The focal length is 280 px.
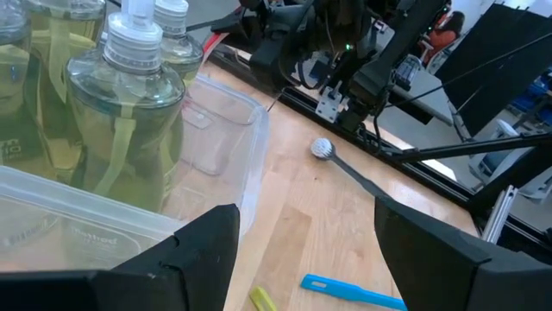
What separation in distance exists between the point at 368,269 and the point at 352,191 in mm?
154

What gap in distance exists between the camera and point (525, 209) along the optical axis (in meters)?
2.031

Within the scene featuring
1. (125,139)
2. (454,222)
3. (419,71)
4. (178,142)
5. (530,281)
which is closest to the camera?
(530,281)

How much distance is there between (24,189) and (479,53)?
5.582m

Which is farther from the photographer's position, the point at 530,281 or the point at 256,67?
the point at 256,67

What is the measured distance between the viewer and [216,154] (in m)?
0.365

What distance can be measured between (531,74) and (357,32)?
14.273 feet

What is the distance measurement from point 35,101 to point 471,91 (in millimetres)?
5296

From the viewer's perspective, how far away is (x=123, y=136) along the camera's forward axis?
15.8 centimetres

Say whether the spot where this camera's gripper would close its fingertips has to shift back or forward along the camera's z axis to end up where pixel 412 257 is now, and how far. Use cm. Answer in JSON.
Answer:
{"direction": "back", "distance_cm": 3.0}

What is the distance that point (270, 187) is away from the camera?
43.5 cm

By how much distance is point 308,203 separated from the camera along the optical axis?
446 mm

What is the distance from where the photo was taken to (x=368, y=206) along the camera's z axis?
508mm

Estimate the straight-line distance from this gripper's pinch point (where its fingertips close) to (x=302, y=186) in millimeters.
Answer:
363

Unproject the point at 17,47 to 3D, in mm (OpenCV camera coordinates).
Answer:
(-147, -62, 156)

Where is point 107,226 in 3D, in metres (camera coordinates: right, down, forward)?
(-0.093, 0.037, 0.151)

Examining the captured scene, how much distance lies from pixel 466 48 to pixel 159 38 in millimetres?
5824

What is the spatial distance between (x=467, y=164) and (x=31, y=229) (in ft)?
8.880

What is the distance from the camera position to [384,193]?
1.743 feet

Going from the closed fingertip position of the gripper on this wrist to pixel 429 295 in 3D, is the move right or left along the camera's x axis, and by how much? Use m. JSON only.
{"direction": "right", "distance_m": 0.030}

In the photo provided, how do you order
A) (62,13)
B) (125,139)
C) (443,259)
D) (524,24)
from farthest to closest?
(524,24) → (62,13) → (125,139) → (443,259)

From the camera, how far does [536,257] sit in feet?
2.188

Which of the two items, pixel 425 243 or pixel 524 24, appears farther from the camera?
pixel 524 24

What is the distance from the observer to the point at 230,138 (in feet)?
1.090

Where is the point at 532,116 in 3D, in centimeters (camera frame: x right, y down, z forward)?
(421.4, -69.5, 457.6)

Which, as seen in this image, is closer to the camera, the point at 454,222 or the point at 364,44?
the point at 364,44

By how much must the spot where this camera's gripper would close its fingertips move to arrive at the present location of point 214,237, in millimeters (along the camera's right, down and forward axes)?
(-28, 3, -33)
